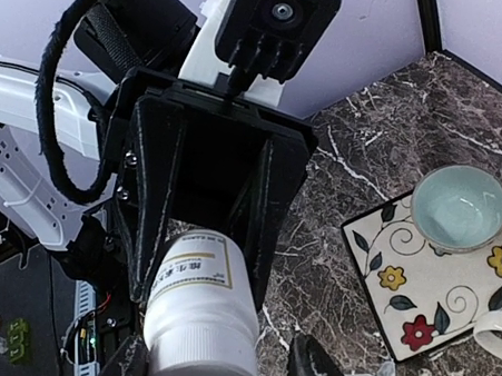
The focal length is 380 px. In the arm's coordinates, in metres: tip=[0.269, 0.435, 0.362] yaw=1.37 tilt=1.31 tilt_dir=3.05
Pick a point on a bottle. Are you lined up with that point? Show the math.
Bottle: pixel (200, 332)
Where the gripper would land if it went straight down: (220, 353)
Gap right in the image ≈ 0.001 m
Gap up in the image ≈ 0.001 m
Image right, in the arm's axes = (cos(yaw), sin(yaw)) = (cos(1.37), sin(1.37)) = (0.199, 0.980)
Image up, in the arm's axes = (-sin(yaw), cos(yaw)) = (-0.980, 0.199)
Move = gap right * image right + gap up * image up = 0.001 * (0.199, 0.980) + 0.001 * (-0.980, 0.199) = (-0.001, 0.001) m
Target = tip + move = (0.269, 0.435) + (-0.001, 0.001) = (0.268, 0.436) m
Distance to move = sqrt((-0.001)^2 + 0.001^2) = 0.001 m
Lined up (within 0.02 m)? 0.001 < 0.02, so yes
